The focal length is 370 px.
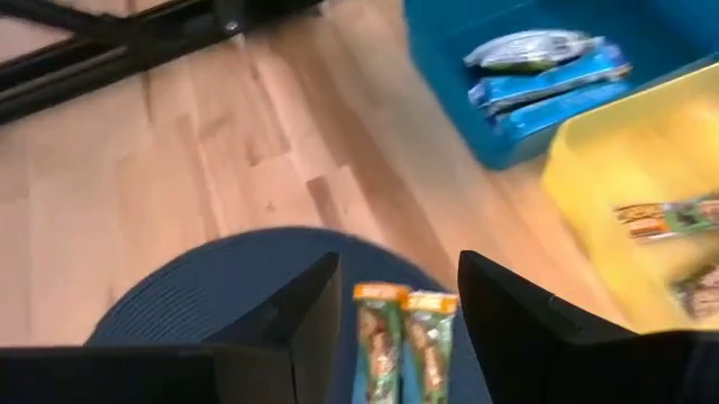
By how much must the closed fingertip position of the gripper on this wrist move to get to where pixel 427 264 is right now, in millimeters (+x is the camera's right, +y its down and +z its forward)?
(40, 33, 191)

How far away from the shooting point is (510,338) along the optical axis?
0.073 m

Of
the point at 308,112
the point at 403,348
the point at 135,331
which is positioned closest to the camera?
the point at 403,348

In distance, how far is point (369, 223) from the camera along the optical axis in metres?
0.320

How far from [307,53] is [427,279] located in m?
0.281

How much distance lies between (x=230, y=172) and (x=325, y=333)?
12.02 inches

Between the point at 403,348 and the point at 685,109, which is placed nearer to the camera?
the point at 403,348

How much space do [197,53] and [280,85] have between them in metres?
0.120

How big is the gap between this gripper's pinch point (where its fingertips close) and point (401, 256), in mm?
199

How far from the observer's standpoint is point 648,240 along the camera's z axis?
28.8cm

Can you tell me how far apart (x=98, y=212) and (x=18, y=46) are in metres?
0.277

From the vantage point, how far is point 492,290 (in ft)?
0.260

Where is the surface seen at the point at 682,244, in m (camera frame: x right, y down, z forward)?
(0.251, 0.033, 0.285)

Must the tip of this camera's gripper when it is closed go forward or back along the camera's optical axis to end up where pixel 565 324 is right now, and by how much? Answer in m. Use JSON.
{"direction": "back", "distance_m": 0.047}

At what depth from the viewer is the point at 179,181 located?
35.6 cm

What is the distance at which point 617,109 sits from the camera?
27.2cm

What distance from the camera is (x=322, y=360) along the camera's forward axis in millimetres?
81

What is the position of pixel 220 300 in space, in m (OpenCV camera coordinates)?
(-0.121, 0.082, 0.302)

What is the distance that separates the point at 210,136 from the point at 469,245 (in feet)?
0.910

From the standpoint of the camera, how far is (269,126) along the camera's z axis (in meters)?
0.372

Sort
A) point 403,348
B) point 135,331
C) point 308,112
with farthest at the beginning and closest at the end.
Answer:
point 308,112, point 135,331, point 403,348

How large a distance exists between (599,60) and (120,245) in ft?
1.541

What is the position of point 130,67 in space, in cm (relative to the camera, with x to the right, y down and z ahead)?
(-26.9, -15.4, 41.1)

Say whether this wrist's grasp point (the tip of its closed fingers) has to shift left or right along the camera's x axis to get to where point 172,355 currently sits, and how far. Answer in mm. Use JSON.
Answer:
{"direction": "left", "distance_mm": 29}

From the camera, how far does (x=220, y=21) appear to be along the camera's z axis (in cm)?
40.5

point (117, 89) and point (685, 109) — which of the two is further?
point (117, 89)

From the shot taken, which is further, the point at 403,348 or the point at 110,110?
the point at 110,110
